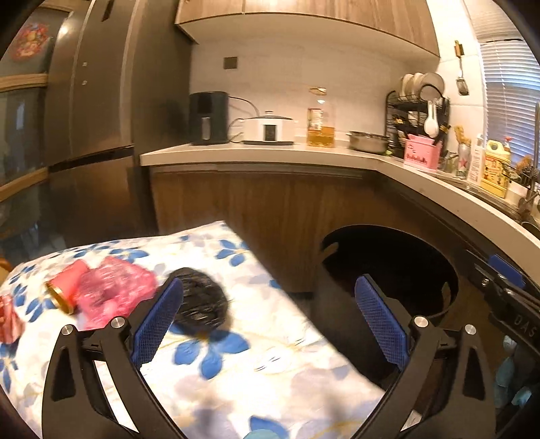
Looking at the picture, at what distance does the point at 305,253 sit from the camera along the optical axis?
3.052 ft

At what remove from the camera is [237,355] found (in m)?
0.196

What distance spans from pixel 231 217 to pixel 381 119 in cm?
118.3

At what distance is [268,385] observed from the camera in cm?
16.2

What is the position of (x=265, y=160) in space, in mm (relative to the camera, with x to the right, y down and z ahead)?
(-12, -225, 755)

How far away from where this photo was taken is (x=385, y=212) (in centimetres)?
70.7

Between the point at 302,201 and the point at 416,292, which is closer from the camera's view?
the point at 416,292

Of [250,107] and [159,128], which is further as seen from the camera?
[250,107]

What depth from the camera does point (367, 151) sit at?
103.2 centimetres

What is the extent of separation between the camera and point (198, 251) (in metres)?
0.414

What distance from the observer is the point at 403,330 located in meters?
0.060

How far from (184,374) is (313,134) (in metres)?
1.120

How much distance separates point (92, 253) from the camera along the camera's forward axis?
1.122 feet

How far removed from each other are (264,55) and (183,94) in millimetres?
570

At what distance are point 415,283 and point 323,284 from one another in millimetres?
222

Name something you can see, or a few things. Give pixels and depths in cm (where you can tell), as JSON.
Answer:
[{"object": "dish rack", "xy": [419, 115], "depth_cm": 77.6}, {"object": "floral tablecloth", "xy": [270, 371], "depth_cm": 17.9}, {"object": "black bag", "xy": [203, 304], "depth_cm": 21.0}, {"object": "black bin", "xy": [388, 263], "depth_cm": 35.2}, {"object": "air fryer", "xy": [208, 117], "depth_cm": 95.7}, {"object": "red cup", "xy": [68, 287]}]

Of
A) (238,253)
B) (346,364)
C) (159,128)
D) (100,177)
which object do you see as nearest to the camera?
(346,364)

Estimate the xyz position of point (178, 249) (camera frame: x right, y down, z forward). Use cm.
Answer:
(-19.4, 6.1, 42.0)
